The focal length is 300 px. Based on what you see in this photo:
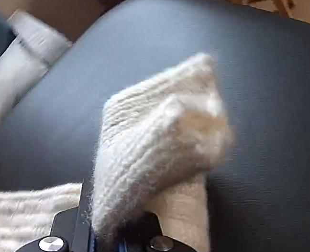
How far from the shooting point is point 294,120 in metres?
0.200

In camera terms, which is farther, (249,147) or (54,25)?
(54,25)

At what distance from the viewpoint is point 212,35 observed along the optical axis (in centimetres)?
29.4

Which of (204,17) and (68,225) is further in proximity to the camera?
(204,17)

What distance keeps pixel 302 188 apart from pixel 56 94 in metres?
0.345

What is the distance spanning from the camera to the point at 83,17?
1.210 metres

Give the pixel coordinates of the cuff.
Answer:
(163,127)

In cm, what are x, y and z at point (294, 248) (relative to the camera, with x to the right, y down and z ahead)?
(8.7, 7.4, 15.4)

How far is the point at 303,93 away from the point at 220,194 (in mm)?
97

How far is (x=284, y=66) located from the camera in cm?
22.7

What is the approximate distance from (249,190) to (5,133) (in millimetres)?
392

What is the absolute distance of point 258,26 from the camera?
26.4cm

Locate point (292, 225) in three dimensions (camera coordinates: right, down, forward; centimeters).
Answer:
(8.8, 6.2, 16.3)

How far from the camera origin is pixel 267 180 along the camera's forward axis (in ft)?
0.620

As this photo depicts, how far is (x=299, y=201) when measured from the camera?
169 millimetres

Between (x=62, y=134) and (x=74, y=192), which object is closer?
(x=74, y=192)

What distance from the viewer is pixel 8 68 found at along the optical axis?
2.444 ft

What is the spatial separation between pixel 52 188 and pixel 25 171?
0.301ft
